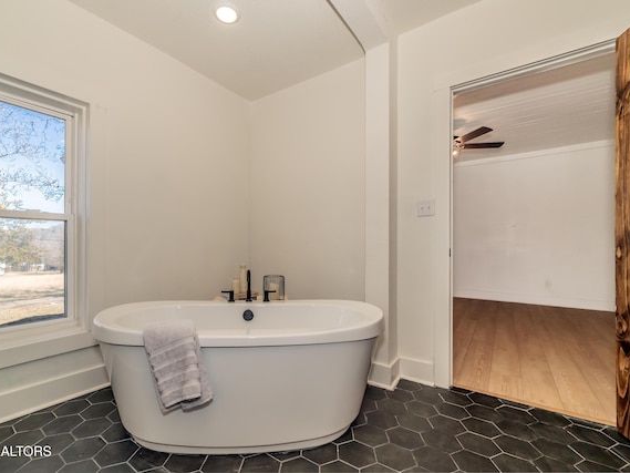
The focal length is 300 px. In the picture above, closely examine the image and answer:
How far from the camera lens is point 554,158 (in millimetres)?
4343

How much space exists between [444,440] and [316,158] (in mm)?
2077

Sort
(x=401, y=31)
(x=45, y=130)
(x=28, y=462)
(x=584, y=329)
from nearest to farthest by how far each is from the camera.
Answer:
(x=28, y=462) → (x=45, y=130) → (x=401, y=31) → (x=584, y=329)

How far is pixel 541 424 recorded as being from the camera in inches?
61.8

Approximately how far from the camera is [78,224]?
72.9 inches

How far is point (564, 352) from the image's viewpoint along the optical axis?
2.54 m

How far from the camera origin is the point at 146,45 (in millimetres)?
2103

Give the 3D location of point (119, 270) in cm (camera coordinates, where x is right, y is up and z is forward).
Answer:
(-133, -23, 196)

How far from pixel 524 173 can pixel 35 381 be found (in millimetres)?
5835

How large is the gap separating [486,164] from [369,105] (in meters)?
3.68

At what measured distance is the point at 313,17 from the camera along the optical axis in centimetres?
192

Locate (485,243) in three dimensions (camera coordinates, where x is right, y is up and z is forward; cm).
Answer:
(275, -11, 490)

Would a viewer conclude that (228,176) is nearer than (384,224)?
No

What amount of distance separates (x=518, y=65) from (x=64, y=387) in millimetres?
3244

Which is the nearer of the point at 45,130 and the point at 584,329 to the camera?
the point at 45,130

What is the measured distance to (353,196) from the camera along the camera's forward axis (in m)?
2.36

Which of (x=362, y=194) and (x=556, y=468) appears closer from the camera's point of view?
(x=556, y=468)

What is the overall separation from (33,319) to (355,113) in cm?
257

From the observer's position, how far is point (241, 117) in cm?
287

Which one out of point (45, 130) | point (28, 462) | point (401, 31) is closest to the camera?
point (28, 462)

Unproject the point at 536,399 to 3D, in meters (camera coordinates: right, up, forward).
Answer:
(1.31, -0.97, 1.81)

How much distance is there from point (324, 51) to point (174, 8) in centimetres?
105

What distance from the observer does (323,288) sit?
2.51m
